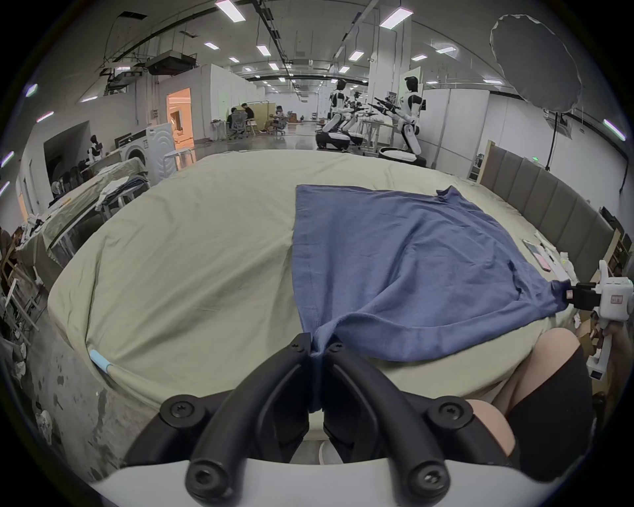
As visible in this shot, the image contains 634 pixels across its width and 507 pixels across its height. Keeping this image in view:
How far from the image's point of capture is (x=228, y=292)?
20.8 centimetres

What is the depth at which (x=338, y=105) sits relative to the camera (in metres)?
2.952

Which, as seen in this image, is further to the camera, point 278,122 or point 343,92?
point 278,122

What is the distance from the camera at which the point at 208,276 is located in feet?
0.732

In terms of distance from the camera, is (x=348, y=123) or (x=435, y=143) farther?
(x=348, y=123)

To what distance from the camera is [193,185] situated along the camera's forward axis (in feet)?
1.684

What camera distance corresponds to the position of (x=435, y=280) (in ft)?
0.780

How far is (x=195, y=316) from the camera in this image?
6.95 inches

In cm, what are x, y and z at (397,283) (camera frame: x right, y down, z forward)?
(10.0, 3.7, 22.1)

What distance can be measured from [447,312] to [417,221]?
229 millimetres

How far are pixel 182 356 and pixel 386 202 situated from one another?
487mm

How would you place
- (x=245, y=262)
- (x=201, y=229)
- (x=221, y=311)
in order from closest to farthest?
(x=221, y=311) < (x=245, y=262) < (x=201, y=229)

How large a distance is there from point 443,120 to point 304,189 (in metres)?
3.893

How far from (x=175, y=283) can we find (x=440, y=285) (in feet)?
1.222

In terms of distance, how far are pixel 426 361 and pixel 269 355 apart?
0.161 m

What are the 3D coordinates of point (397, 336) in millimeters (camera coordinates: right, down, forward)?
(71, 73, 145)

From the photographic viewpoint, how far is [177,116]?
15.420 feet

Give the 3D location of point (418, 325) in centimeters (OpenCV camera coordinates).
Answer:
(11.2, 8.0, 17.9)

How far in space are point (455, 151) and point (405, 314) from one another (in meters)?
3.616

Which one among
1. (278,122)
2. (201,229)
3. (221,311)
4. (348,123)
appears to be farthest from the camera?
(278,122)

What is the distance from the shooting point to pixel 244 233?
1.000ft

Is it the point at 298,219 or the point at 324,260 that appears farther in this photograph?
the point at 298,219

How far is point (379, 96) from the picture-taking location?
426.9cm
